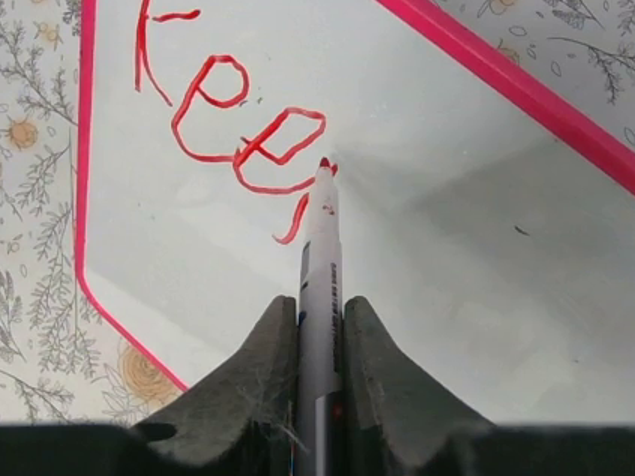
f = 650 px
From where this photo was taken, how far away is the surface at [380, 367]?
It's roughly 10.0 centimeters from the lens.
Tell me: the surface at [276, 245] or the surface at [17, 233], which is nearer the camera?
Closer: the surface at [276, 245]
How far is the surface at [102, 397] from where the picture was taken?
Around 40.8 centimeters.
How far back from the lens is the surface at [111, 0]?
About 21.4 centimeters from the camera.
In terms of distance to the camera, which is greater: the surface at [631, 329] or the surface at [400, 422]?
The surface at [631, 329].
